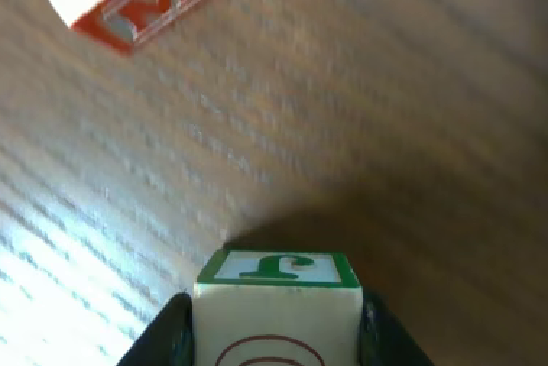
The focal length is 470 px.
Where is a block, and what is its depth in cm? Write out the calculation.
Pixel: (278, 300)
Endpoints: (194, 337), (357, 337)
Size in pixels = 357 - 194 = 163 px
Real size ≈ 2.8 cm
Distance from the camera = focal length * real size / size in pixels = 470 * 2.8 / 163 = 8.1 cm
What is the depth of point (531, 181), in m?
0.110
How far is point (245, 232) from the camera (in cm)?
11.4
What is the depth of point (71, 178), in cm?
11.6
